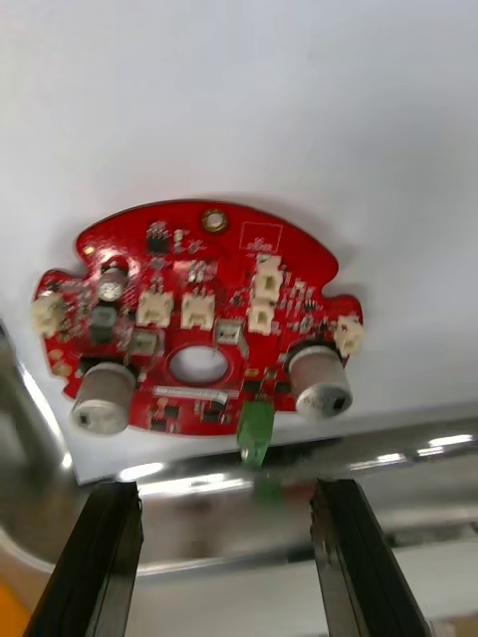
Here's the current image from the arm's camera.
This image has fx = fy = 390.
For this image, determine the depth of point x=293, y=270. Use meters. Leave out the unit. 0.099
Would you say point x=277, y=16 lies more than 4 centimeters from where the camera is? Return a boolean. True
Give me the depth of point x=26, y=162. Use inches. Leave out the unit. 3.8
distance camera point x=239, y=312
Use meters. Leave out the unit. 0.107
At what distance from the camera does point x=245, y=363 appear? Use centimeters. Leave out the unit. 12.0
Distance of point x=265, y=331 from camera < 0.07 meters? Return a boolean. False
